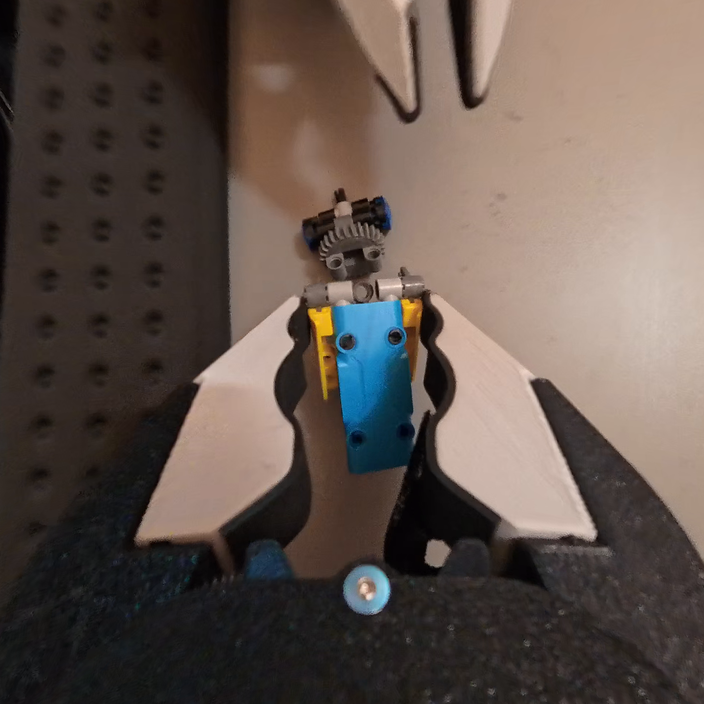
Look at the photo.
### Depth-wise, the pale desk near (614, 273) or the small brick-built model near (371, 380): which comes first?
The small brick-built model.

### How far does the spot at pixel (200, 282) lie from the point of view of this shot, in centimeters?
About 18.1 cm.

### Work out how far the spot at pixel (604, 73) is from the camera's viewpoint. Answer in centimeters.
About 16.9 cm.

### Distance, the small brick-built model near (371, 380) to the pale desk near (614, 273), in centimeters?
About 11.9 cm.

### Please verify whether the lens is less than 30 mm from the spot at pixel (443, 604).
No.

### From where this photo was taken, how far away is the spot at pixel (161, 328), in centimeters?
About 17.7 cm.

